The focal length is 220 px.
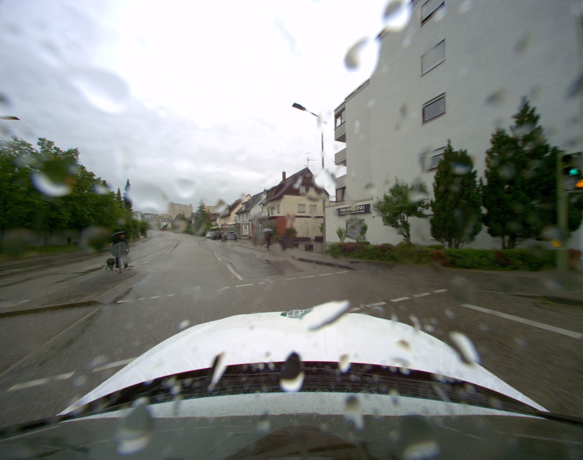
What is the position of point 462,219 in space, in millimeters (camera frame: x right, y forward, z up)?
(5926, 7737, 336)

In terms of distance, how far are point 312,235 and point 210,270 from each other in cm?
2043

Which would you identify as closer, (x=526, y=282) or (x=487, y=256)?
(x=526, y=282)

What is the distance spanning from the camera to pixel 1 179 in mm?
13765

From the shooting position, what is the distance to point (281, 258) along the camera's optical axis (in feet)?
40.2

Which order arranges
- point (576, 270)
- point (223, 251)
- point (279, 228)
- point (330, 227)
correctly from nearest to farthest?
point (576, 270)
point (223, 251)
point (330, 227)
point (279, 228)

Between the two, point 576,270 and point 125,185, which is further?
point 125,185

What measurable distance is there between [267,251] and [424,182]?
1104 centimetres

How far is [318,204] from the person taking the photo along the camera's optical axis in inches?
1299

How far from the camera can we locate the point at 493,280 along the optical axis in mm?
5846

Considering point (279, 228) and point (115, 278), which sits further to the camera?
point (279, 228)

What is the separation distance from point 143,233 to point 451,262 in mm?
82941

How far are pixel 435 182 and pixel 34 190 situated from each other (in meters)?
28.0

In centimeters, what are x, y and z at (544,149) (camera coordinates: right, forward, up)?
(820, 717, 256)

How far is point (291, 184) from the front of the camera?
30.8m

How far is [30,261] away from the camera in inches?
585

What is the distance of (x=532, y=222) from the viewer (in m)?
6.79

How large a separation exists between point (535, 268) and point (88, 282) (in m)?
14.5

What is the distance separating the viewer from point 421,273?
22.9 ft

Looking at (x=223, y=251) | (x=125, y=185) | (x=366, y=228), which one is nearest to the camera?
(x=366, y=228)

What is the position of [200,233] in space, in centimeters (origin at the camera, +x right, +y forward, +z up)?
(-3312, 7579, -180)

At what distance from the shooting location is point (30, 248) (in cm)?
1914

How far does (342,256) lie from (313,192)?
72.7 feet
